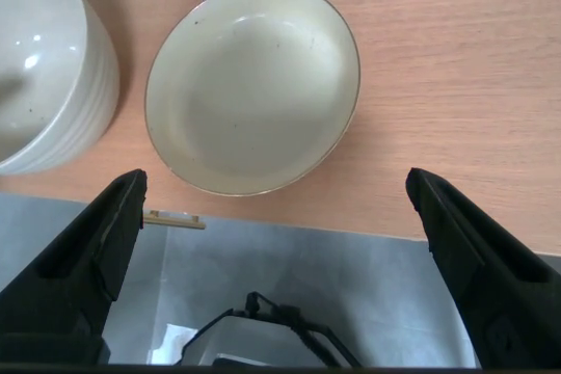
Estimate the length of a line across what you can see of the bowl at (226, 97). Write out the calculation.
Real size: about 15.0 cm
Edge pixels: (145, 97), (356, 97)
Size in pixels = 356 - 145 = 211 px
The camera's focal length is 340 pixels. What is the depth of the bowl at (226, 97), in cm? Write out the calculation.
Depth = focal length * real size / size in pixels = 340 * 15.0 / 211 = 24.2 cm
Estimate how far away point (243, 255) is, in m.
1.035
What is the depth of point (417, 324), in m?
0.874
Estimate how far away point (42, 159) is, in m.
0.229
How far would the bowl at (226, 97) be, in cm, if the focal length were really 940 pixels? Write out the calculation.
Depth = focal length * real size / size in pixels = 940 * 15.0 / 211 = 66.8 cm
